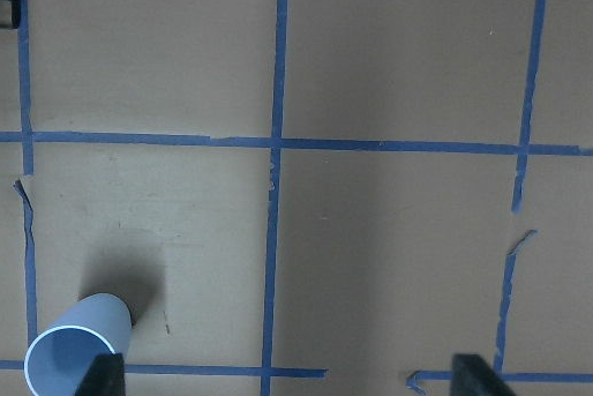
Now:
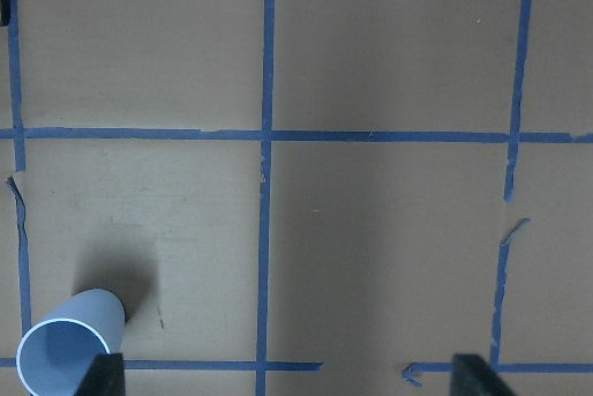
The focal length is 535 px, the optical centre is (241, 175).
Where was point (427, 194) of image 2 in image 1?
[435, 204]
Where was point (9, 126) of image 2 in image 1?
[18, 129]
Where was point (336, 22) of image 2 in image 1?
[348, 31]
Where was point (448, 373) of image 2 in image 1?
[452, 382]
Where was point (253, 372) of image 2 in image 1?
[258, 377]
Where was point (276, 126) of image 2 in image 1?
[285, 134]
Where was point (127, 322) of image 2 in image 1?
[133, 327]
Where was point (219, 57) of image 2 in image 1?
[230, 63]
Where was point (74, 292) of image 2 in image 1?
[81, 297]
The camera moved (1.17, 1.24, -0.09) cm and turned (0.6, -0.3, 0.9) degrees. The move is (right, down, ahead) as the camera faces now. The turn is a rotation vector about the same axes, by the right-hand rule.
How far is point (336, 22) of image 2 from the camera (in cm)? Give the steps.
Same point in image 1: (348, 31)
Lens distortion: small
Corrected for the turn = (348, 31) rotated by (-0.6, 0.3, -0.9) degrees = (348, 35)
Disparity in y = 35 − 22 = 13 px
Pixels from centre = 35 − 175 = -140 px
Depth = (focal length × move down − pixels from centre × move ahead) ÷ disparity = (535 × 1.24 − (-140) × (-0.09)) ÷ 13 = (663.4 − 12.6) ÷ 13 = 650.8 ÷ 13 = 50.1 cm
